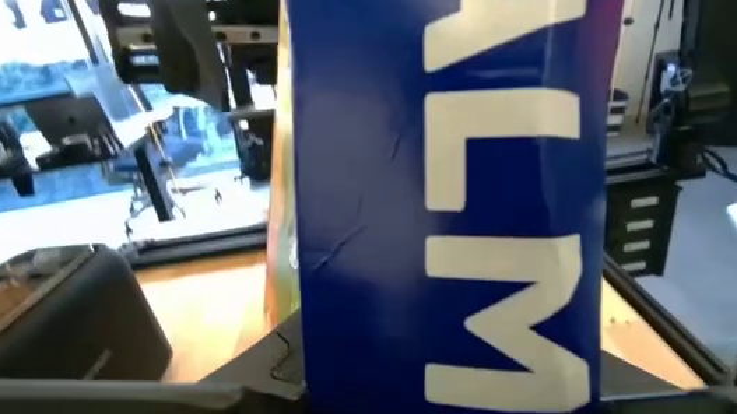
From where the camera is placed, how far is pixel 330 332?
63 millimetres

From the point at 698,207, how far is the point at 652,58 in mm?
1390

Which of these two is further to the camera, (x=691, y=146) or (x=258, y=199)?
(x=258, y=199)

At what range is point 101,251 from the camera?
17.70 inches

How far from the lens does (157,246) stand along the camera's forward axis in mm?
797

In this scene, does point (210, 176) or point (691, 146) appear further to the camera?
point (210, 176)

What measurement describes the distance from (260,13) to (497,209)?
0.258m

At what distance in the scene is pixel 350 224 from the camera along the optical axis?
0.061 m

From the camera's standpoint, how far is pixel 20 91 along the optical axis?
3.104m

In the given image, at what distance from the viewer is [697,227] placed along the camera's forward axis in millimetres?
2165

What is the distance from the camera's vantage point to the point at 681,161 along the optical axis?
764mm

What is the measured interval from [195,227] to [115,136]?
1461 millimetres

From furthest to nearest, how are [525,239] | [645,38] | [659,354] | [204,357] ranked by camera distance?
[645,38], [204,357], [659,354], [525,239]

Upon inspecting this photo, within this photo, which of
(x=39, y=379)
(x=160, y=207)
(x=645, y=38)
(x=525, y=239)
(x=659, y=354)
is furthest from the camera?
(x=645, y=38)

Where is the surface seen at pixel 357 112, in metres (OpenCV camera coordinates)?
(-0.002, -0.012, 0.060)

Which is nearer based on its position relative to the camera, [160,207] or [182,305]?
[182,305]

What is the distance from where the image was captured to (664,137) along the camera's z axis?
76.4 centimetres

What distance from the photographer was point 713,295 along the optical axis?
5.628 feet

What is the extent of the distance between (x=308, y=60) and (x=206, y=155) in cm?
348.6

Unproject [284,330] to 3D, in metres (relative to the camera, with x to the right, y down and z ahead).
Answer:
(-0.014, 0.020, 0.074)

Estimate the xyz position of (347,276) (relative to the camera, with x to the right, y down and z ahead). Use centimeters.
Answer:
(-0.3, 0.9, 6.2)

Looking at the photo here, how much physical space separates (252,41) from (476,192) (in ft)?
0.825

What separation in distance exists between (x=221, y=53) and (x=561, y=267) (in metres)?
0.270
